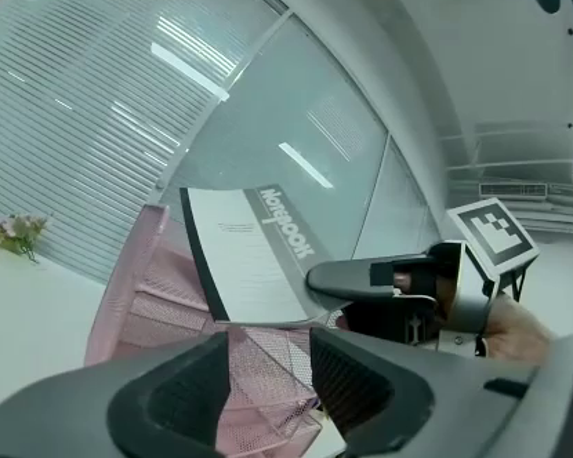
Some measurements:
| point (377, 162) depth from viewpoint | 54.4 inches |
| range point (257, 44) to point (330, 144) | 24.3 inches |
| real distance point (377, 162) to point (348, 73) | 24.5 inches |
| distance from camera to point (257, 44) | 29.7 inches |
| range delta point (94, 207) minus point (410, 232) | -53.8 inches |
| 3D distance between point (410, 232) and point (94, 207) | 87.6 inches |
